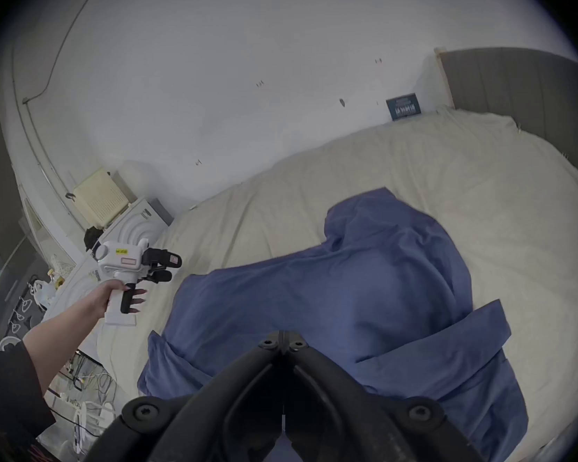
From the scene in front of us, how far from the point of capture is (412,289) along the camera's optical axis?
0.731 ft

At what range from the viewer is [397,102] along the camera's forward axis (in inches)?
31.23

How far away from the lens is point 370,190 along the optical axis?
44.1cm

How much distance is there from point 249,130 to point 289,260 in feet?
3.117

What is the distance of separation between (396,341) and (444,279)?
9.8 centimetres

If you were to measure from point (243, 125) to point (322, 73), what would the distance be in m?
0.524

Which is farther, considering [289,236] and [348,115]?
[348,115]

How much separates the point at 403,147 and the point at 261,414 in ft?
2.287

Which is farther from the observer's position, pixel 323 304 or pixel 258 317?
pixel 258 317

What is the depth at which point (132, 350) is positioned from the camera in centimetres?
40.0

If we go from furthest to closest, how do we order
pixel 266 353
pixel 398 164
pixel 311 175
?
pixel 311 175
pixel 398 164
pixel 266 353

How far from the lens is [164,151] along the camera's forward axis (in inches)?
47.04

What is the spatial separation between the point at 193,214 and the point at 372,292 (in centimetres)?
116.9

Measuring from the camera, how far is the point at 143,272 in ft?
1.290

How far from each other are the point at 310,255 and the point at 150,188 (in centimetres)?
169.6

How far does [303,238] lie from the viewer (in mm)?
425

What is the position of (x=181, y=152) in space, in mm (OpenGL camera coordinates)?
(-743, 561, -1189)

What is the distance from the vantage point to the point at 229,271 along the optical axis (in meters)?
0.447

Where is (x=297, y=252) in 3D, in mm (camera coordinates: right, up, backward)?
(17, -44, -392)

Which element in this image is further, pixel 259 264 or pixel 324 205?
pixel 324 205

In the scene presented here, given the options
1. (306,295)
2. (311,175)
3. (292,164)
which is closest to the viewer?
(306,295)

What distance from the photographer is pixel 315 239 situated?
40.4cm

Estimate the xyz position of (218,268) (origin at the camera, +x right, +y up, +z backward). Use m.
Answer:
(-0.182, -0.097, -0.488)
